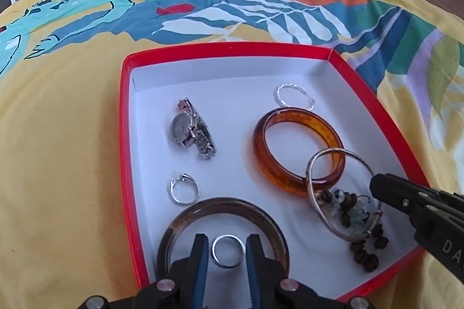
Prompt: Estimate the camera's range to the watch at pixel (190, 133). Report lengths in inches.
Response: 6

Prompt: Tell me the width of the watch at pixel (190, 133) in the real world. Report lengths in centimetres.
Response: 3

